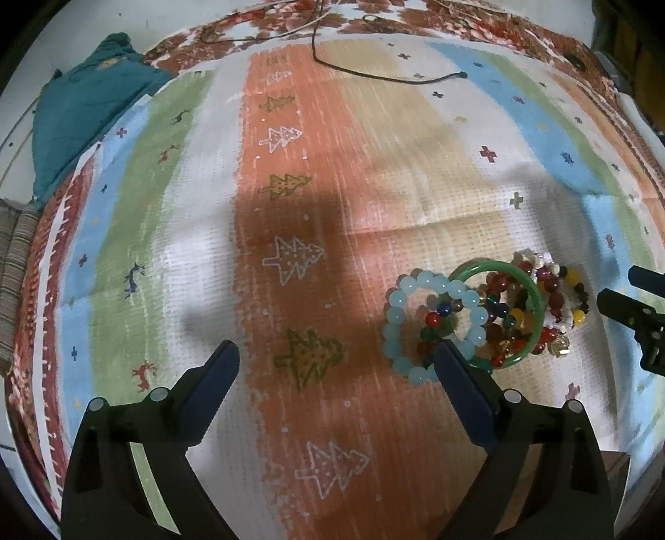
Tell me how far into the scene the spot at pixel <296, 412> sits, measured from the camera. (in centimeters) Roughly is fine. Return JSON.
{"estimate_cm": 13}

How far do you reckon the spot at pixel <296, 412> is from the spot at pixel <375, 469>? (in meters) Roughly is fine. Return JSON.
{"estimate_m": 0.06}

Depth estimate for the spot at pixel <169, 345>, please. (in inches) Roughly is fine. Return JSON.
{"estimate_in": 6}

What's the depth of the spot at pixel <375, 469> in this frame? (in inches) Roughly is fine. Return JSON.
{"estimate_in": 5}

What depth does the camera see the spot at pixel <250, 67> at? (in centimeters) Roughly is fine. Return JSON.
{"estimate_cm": 28}

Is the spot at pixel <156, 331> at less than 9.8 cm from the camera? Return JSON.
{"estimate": false}

